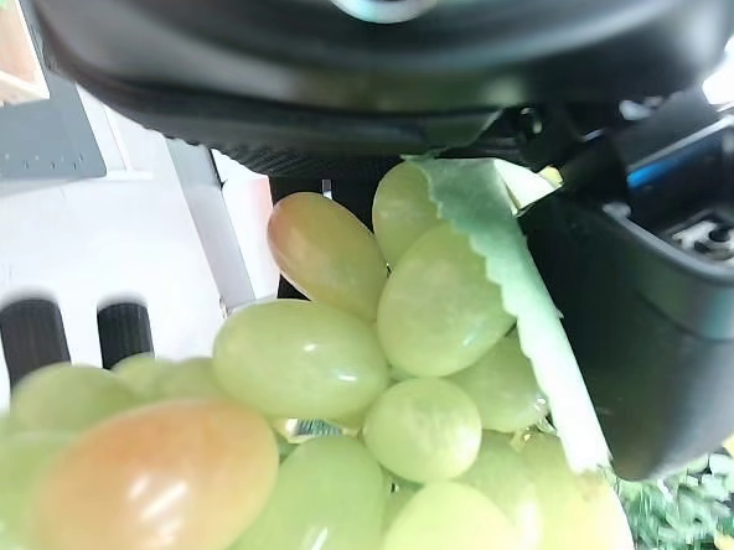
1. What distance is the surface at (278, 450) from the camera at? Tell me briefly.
The camera is separated from the surface at (278, 450) by 2.7 inches.
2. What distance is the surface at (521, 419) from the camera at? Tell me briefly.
The camera is separated from the surface at (521, 419) by 2.8 inches.
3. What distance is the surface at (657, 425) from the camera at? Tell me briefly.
The camera is separated from the surface at (657, 425) by 2.4 inches.
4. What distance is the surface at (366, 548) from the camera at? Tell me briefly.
The camera is separated from the surface at (366, 548) by 2.4 inches.
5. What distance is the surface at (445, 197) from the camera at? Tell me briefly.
The camera is separated from the surface at (445, 197) by 2.8 inches.
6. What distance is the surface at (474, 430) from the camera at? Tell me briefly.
The camera is separated from the surface at (474, 430) by 2.7 inches.
